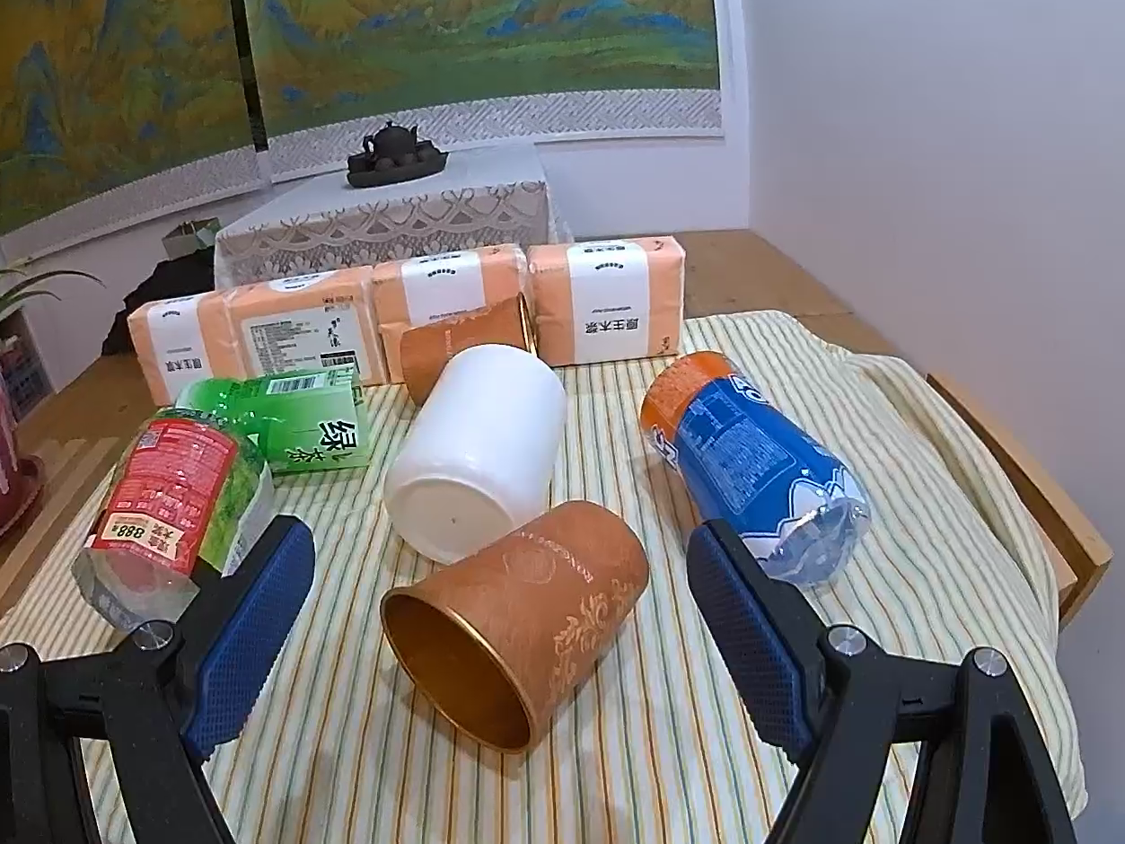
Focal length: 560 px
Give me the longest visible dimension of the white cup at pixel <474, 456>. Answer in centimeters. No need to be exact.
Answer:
12 cm
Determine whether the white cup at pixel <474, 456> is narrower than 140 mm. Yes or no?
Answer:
Yes
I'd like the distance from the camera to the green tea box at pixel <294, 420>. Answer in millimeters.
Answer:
309 mm
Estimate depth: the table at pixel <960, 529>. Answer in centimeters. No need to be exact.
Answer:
22 cm
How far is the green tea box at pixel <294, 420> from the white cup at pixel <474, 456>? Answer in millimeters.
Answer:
135 mm
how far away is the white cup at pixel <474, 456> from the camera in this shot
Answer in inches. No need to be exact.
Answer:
9 in
